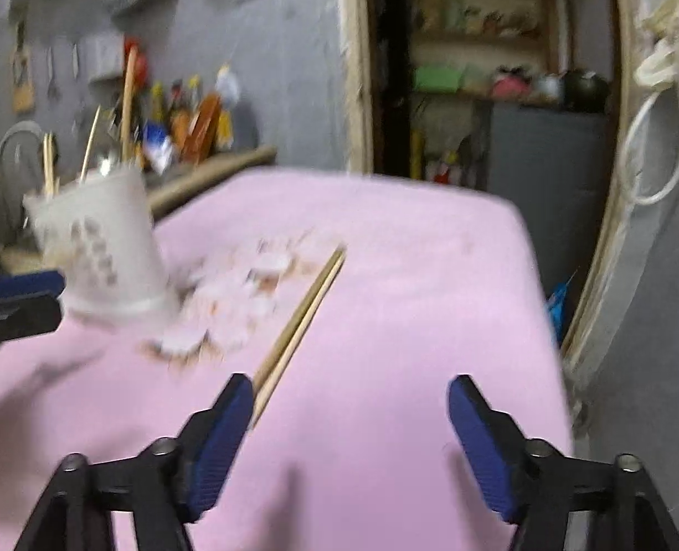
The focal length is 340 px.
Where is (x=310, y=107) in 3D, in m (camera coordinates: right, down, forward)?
(-0.077, -0.436, 0.806)

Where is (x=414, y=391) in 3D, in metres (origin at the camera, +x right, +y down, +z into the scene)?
(0.042, 0.065, 0.180)

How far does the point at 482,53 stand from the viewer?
61.38 inches

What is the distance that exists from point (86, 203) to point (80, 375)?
0.424ft

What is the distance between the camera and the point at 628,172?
562 millimetres

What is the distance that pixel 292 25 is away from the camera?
0.69m

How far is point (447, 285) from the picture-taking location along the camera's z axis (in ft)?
0.88

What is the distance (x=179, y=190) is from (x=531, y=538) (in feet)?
2.29

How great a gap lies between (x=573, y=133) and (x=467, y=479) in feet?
3.93

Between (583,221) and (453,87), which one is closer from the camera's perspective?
(583,221)

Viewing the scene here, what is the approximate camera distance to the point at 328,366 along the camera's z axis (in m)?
0.20

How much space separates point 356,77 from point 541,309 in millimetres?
731

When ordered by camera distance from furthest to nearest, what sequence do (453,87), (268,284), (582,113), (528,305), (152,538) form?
(453,87)
(582,113)
(268,284)
(528,305)
(152,538)

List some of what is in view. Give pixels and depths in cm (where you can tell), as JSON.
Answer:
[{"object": "hanging hose", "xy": [649, 141]}, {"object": "basket", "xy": [101, 252], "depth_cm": 21.3}, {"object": "loose chopsticks", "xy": [301, 318], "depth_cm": 25.0}, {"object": "open doorway", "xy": [489, 86]}]

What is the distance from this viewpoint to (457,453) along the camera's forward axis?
5.65 inches

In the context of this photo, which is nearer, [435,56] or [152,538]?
[152,538]

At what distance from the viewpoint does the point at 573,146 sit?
904 millimetres

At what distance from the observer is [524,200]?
1061 millimetres
